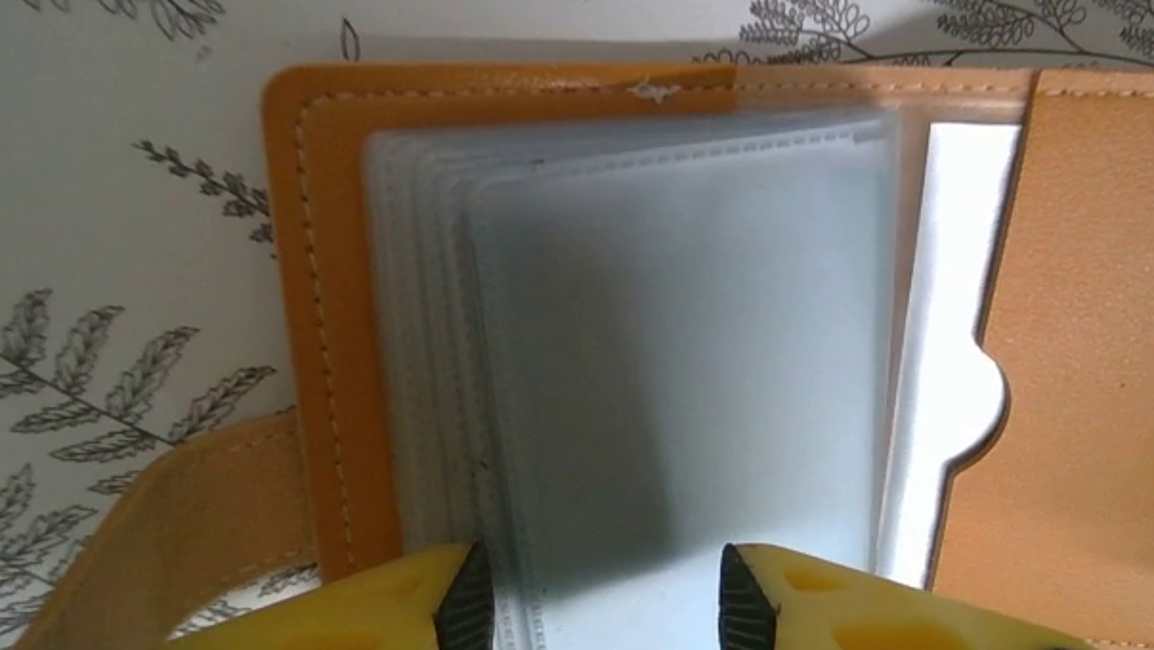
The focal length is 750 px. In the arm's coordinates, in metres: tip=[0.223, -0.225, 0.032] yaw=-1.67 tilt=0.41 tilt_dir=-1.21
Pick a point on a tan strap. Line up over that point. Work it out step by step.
Tan strap: at (213, 519)
Spot straight below the gripper: (595, 556)
Error right in the image ~ -0.045 m
Error up in the image ~ 0.009 m
Image right, in the arm's axes = (cos(yaw), sin(yaw)) = (cos(-1.67), sin(-1.67)) = (-0.099, -0.995)
Image up, in the arm's axes = (-sin(yaw), cos(yaw)) = (0.995, -0.099)
Move = error right * image right + error up * image up = -0.045 * (-0.099, -0.995) + 0.009 * (0.995, -0.099) = (0.013, 0.044) m
Target = tip + move = (0.223, -0.225) + (0.013, 0.044) = (0.236, -0.181) m
Length of the move = sqrt(0.013**2 + 0.044**2) = 0.046 m
Lined up before the move (within 0.02 m)? 0.046 >= 0.02, so no
